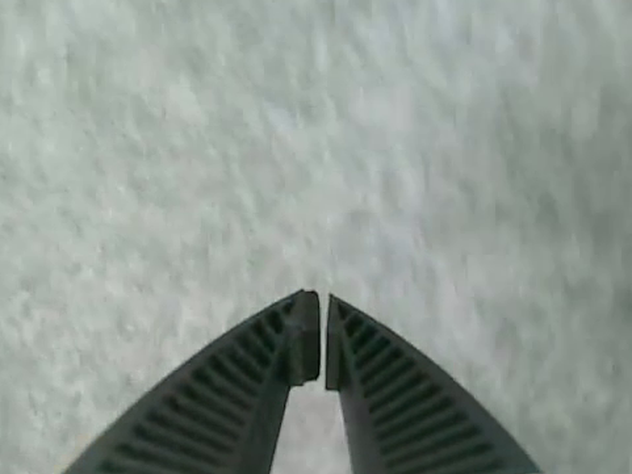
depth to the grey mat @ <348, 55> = 19 cm
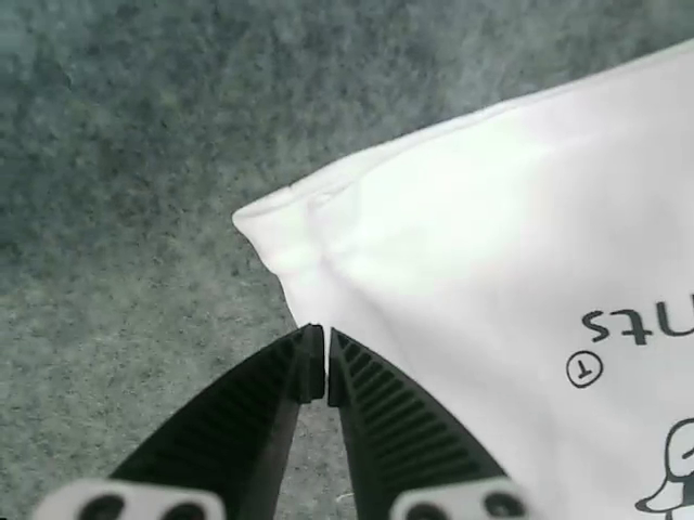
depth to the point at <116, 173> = 13 cm
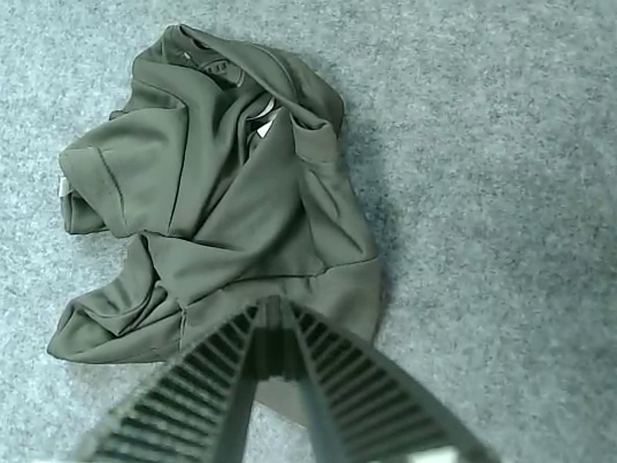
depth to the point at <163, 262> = 29 cm
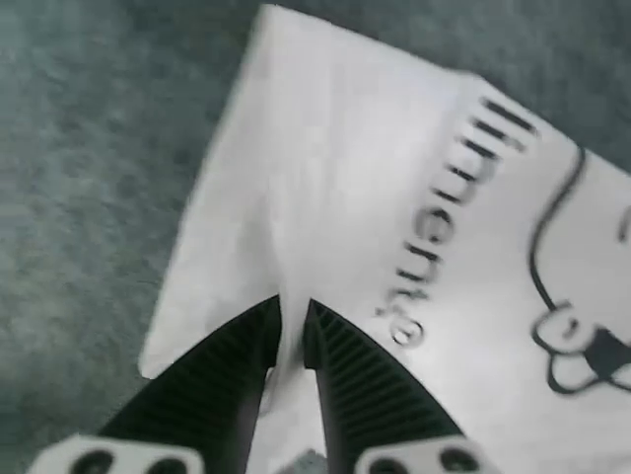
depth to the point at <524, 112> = 14 cm
